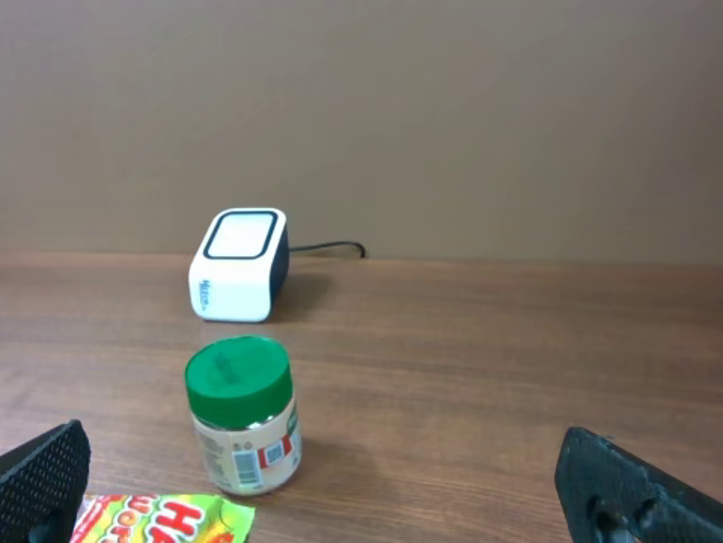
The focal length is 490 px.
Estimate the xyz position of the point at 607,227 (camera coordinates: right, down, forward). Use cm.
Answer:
(28.7, -5.2, 59.5)

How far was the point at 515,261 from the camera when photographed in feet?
2.05

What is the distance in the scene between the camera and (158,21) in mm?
558

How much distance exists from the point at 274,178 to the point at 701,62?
1.549ft

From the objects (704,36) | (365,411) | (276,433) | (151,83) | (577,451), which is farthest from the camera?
(151,83)

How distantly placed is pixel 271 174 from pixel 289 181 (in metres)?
0.03

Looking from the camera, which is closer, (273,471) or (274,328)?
(273,471)

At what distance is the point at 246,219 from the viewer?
556mm

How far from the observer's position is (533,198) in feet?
1.94

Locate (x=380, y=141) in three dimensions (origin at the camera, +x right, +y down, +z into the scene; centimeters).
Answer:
(2.1, -15.5, 58.6)

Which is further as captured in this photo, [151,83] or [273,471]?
[151,83]

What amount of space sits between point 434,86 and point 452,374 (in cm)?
32.0

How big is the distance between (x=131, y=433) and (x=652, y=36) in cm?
60.3

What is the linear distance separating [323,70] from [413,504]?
45.9cm

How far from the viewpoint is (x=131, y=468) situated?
33.3 centimetres

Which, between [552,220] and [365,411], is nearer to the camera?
[365,411]

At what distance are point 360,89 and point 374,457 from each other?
1.329 ft

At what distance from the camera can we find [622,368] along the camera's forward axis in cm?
42.5

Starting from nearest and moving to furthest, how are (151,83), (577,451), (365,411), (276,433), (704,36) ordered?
(577,451) < (276,433) < (365,411) < (704,36) < (151,83)

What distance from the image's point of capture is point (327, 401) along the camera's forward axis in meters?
0.40

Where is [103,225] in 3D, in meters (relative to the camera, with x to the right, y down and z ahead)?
(-0.385, -0.068, 0.696)

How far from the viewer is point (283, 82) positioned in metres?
0.57

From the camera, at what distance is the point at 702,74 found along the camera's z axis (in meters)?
0.51
